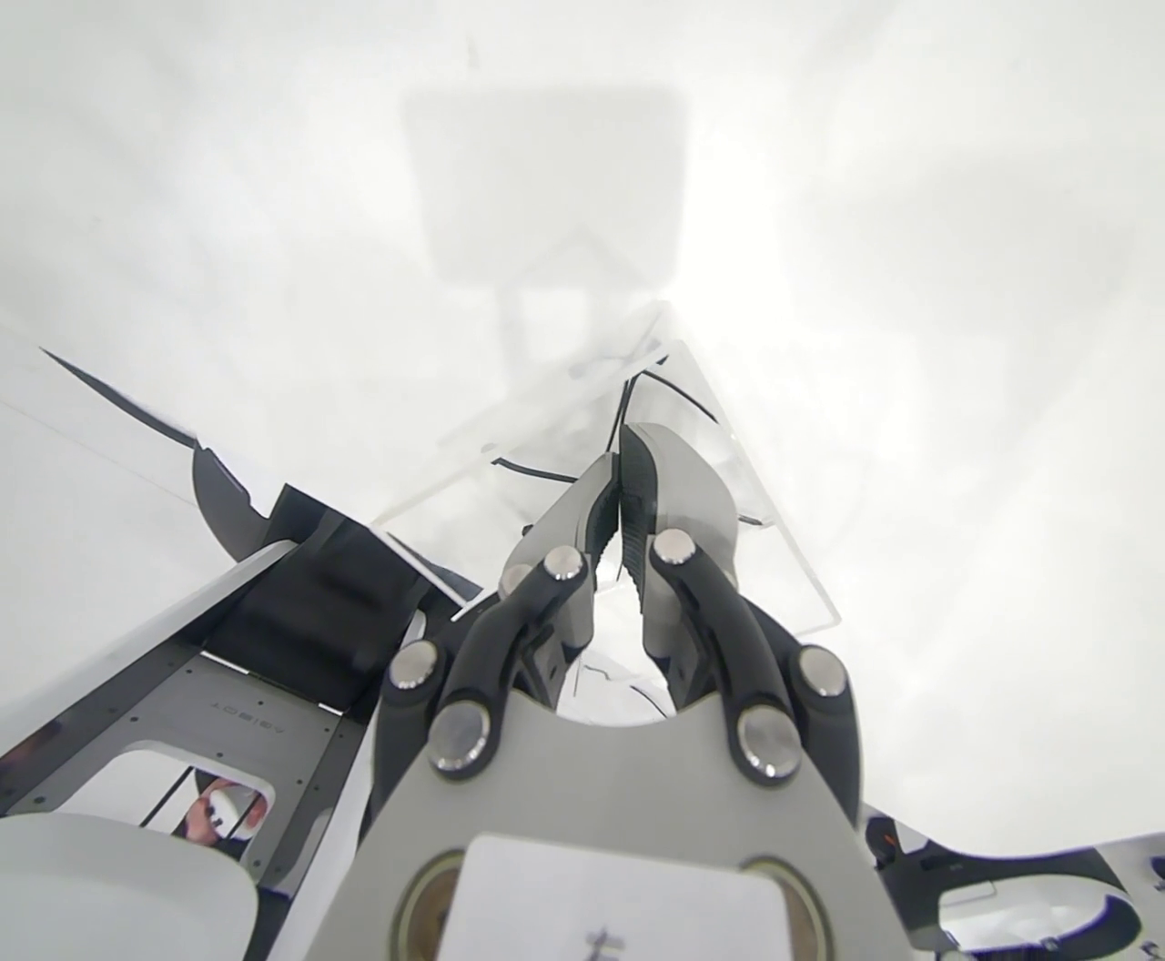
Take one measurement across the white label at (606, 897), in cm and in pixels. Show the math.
Real size ≈ 3.4 cm
Endpoints: (454, 897), (783, 897)
Size in the image = 783 - 454 = 329 px
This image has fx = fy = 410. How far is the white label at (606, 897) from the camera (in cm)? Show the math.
Depth = focal length * real size / size in the image = 410 * 3.4 / 329 = 4.2 cm
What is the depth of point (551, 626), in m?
0.08
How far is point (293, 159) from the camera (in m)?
0.10
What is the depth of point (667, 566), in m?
0.08
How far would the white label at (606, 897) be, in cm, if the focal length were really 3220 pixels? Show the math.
Depth = focal length * real size / size in the image = 3220 * 3.4 / 329 = 33.3 cm
